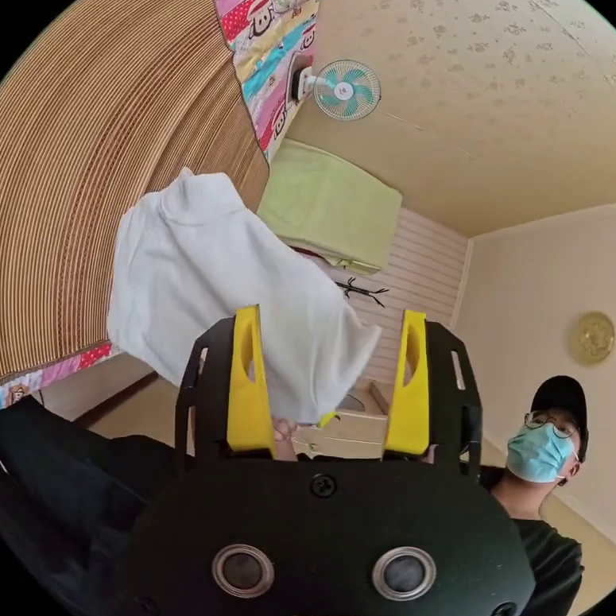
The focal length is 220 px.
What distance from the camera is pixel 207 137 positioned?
52.4cm

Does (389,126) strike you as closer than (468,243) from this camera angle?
Yes

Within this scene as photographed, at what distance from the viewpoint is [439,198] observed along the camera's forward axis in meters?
2.028

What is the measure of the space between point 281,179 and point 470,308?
2.750 m

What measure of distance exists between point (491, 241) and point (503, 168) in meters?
1.312

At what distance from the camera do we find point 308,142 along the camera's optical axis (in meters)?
1.807

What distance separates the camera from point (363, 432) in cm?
163.2

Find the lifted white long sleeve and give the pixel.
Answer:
[211,288]

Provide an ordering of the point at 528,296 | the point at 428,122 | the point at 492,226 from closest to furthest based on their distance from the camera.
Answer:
the point at 428,122
the point at 528,296
the point at 492,226

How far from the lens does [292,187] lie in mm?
1981

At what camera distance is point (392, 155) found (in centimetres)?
166.1

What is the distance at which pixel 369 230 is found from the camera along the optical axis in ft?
7.199

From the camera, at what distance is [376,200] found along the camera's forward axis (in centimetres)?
214.0

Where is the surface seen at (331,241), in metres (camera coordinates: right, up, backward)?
(0.219, 0.657, -2.145)

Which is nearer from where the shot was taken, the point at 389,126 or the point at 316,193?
the point at 389,126

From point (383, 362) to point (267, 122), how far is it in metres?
2.770

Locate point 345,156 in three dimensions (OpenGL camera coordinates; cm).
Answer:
(32.8, 149.0, -189.1)

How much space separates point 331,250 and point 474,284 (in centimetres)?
200.7
